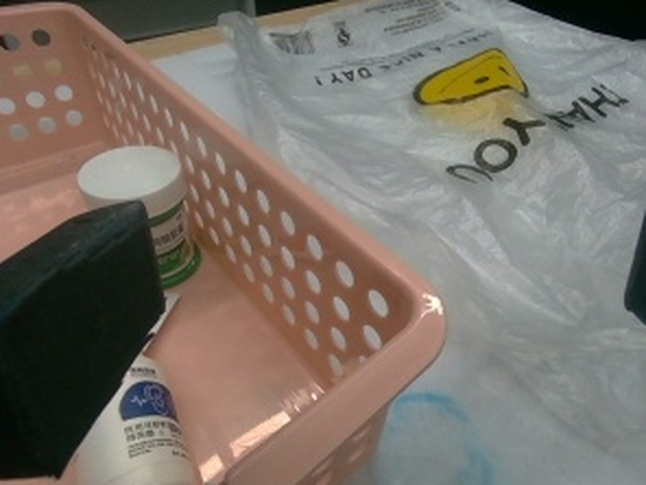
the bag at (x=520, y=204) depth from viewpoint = 11.0 in
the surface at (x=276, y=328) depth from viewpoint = 8.2 in
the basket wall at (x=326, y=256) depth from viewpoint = 5.9 in
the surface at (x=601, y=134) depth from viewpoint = 13.4 in
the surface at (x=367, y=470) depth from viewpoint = 6.5 in
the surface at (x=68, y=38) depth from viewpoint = 10.9 in
